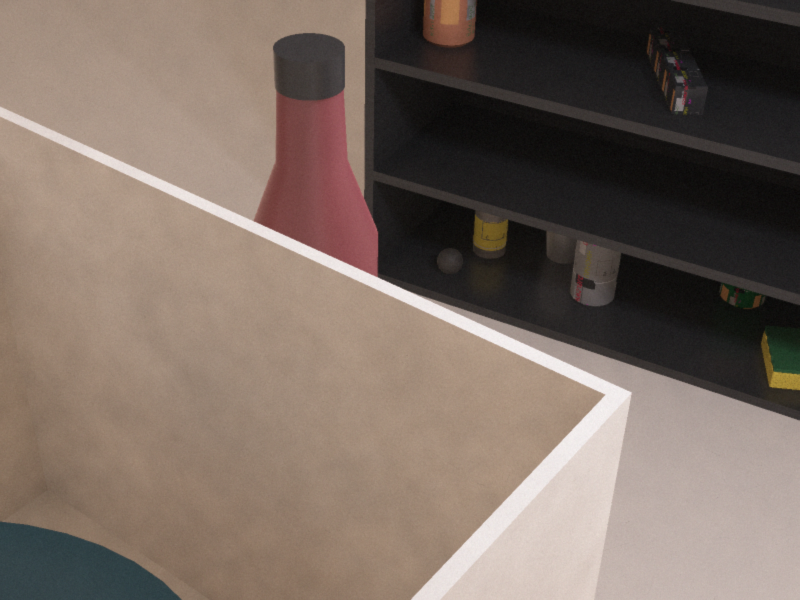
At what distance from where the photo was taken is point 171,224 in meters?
0.417

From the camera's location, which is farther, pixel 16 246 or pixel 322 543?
pixel 16 246

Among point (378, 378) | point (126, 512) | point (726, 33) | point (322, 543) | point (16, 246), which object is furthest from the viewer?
point (726, 33)

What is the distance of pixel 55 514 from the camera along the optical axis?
1.898 feet

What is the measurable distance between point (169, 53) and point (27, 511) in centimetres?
202.2

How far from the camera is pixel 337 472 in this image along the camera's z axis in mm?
426

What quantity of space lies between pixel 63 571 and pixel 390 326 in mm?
175

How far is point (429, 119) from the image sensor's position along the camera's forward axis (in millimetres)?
1828

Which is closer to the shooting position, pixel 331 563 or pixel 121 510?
pixel 331 563

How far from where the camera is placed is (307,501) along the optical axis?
0.448m

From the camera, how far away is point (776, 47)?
5.235 feet

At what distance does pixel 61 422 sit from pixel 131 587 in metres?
0.130

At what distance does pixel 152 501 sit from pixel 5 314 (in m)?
0.107

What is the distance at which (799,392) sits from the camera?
1.594 metres

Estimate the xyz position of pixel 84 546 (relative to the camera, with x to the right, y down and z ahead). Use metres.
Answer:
(-0.123, 0.096, 0.455)

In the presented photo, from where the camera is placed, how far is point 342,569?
45.5 cm

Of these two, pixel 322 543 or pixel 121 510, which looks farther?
pixel 121 510

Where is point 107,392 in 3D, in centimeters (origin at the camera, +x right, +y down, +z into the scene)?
(-12.6, 4.0, 50.5)

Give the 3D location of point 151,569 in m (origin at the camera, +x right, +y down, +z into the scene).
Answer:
(-0.117, 0.127, 0.552)

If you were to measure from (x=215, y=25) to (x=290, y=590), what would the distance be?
7.445 ft

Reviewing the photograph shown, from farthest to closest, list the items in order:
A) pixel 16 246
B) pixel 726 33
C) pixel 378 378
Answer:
1. pixel 726 33
2. pixel 16 246
3. pixel 378 378

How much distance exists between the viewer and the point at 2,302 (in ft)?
1.710

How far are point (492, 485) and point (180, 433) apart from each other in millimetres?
161
